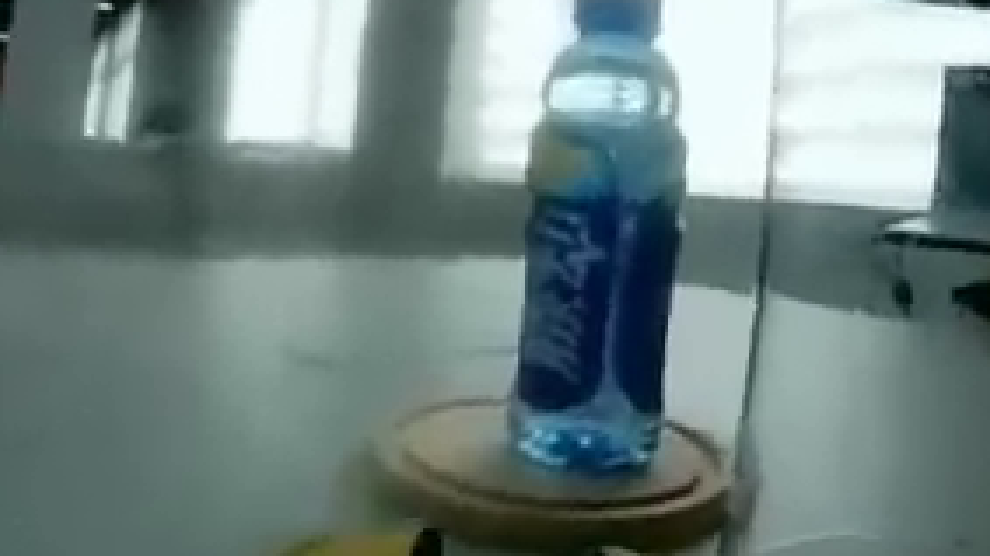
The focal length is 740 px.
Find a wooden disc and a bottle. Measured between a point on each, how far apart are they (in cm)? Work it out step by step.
Wooden disc: pixel (449, 466), depth ~ 29.4 cm
Bottle: pixel (606, 180), depth ~ 29.5 cm
Offset across the image ~ 13.5 cm
Depth offset = 29.5 - 29.4 = 0.1 cm
Total distance = sqrt(offset across the image**2 + depth offset**2) = sqrt(13.5**2 + 0.1**2) = 13.5 cm
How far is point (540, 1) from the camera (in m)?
2.26
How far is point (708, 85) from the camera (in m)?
1.79
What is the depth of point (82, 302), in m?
0.59
